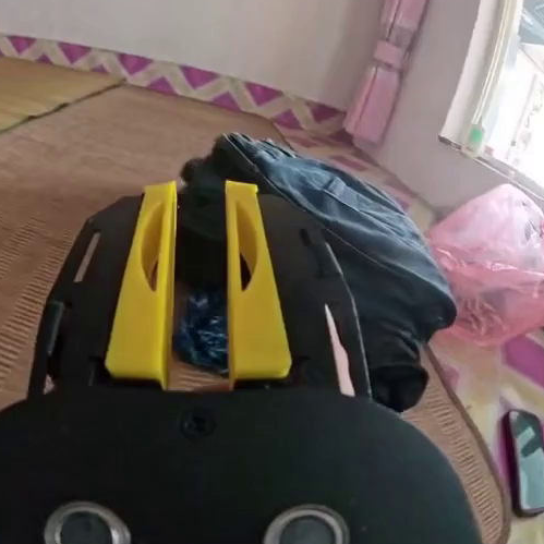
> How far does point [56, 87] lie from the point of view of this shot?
95.3 cm.
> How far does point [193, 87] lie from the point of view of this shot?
158.1 cm.
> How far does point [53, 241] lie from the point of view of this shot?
40.0 cm.
